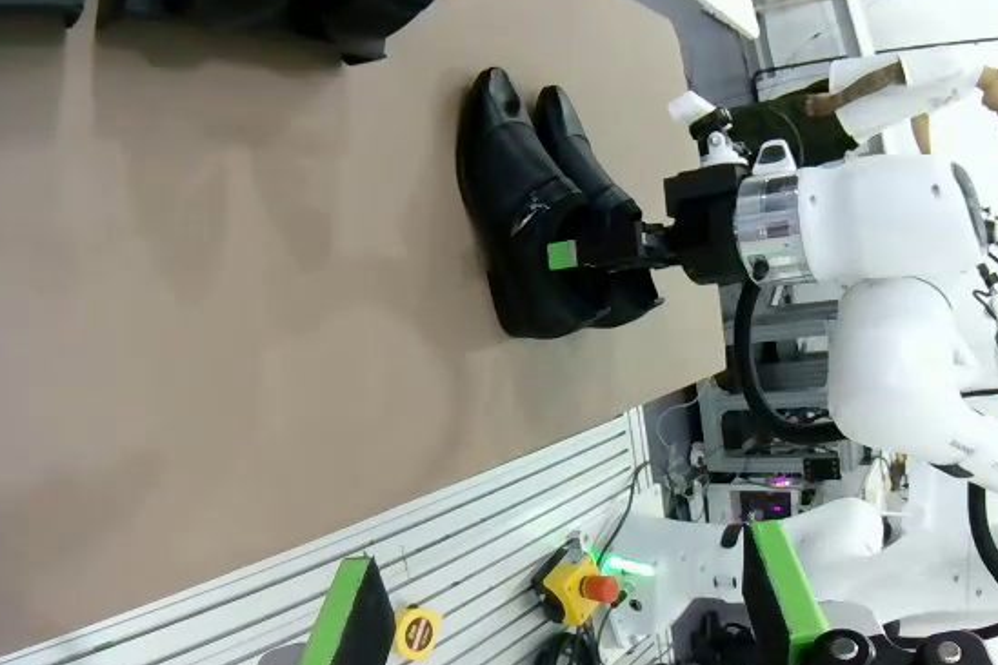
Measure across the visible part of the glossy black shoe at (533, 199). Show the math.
Actual span ≈ 10.2 cm
Opposite edges: (472, 218), (575, 187)
Span in the image = √((575 − 472)² + (218 − 187)²) = 108 px
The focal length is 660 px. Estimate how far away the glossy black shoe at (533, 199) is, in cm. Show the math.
Depth = focal length × actual span / span in the image = 660 × 10.2 / 108 = 62.3 cm
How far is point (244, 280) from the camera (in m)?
0.432
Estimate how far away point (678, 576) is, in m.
0.917
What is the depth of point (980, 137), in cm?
305.8
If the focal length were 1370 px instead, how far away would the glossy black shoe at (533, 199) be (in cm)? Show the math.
Depth = focal length × actual span / span in the image = 1370 × 10.2 / 108 = 129.4 cm
